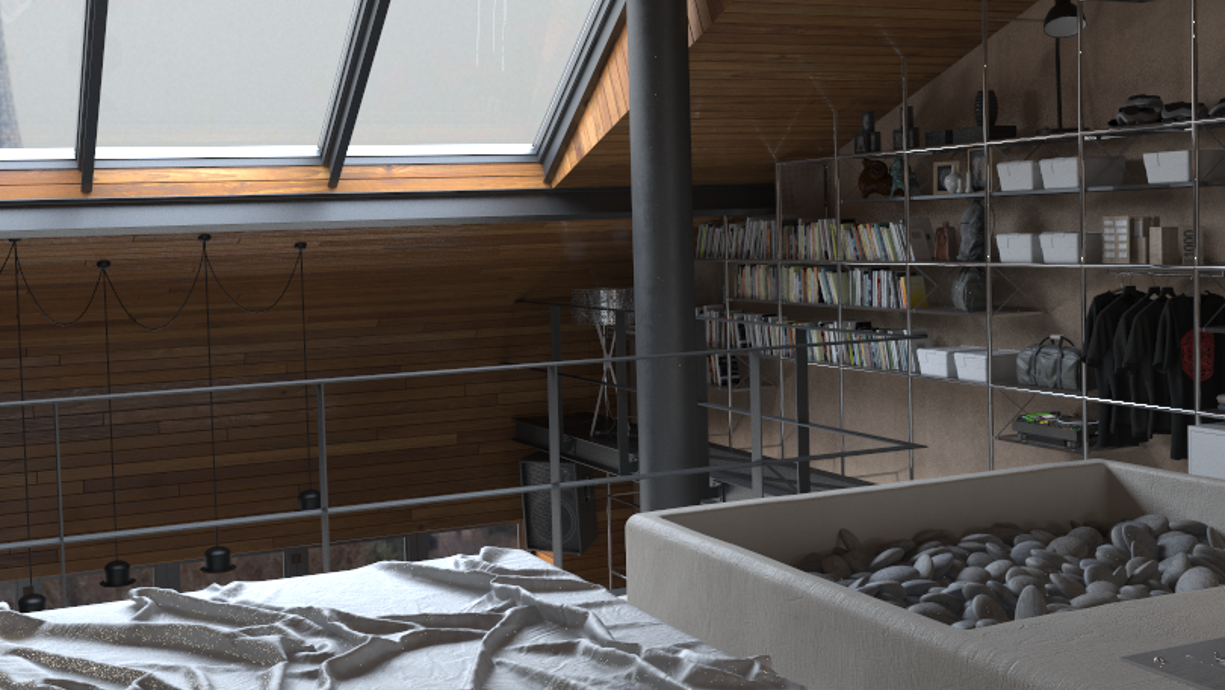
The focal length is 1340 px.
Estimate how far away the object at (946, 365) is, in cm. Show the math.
Opposite edges: (916, 352), (984, 349)
Real span ~ 35.0 cm
Span in the image = sqrt((984 - 916)**2 + (352 - 349)**2) = 68 px
Distance from the camera = focal length * real span / span in the image = 1340 * 35.0 / 68 = 689.7 cm
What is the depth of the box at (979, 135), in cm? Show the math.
Opposite edges: (953, 136), (1017, 130)
Real span ~ 31.3 cm
Span in the image = sqrt((1017 - 953)**2 + (136 - 130)**2) = 64 px
Distance from the camera = focal length * real span / span in the image = 1340 * 31.3 / 64 = 655.3 cm
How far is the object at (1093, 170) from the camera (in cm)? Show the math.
Opposite edges: (1040, 172), (1125, 172)
Real span ~ 38.2 cm
Span in the image = 1125 - 1040 = 85 px
Distance from the camera = focal length * real span / span in the image = 1340 * 38.2 / 85 = 602.2 cm
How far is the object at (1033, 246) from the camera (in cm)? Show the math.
Opposite edges: (998, 247), (1079, 247)
Real span ~ 38.1 cm
Span in the image = 1079 - 998 = 81 px
Distance from the camera = focal length * real span / span in the image = 1340 * 38.1 / 81 = 630.3 cm
